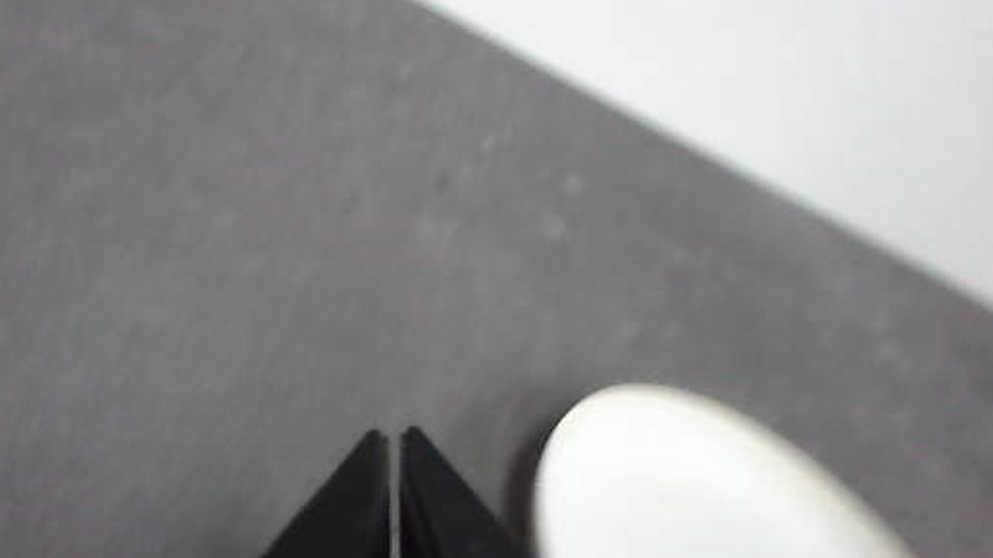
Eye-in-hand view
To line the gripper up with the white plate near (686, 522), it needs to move 11.7 cm right.
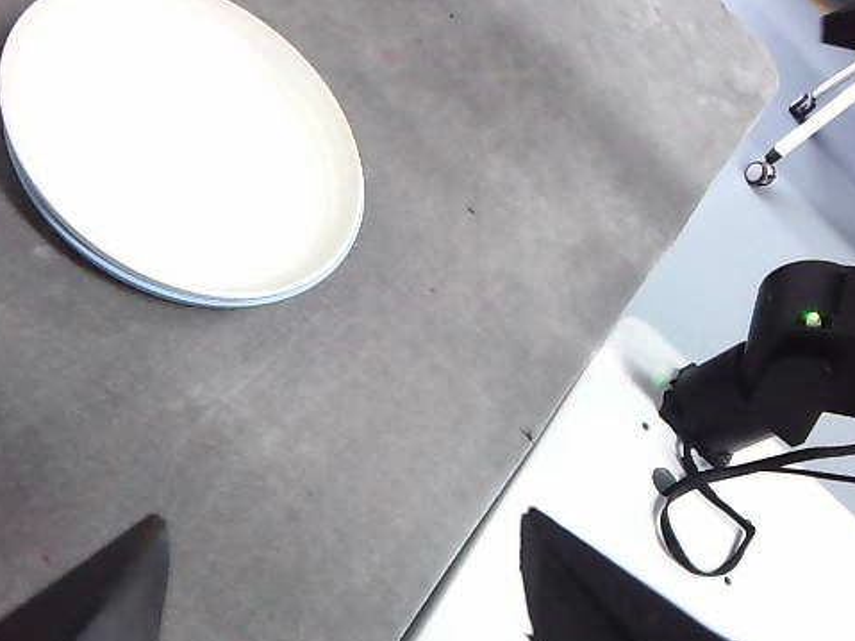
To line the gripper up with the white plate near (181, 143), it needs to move 9.6 cm left.
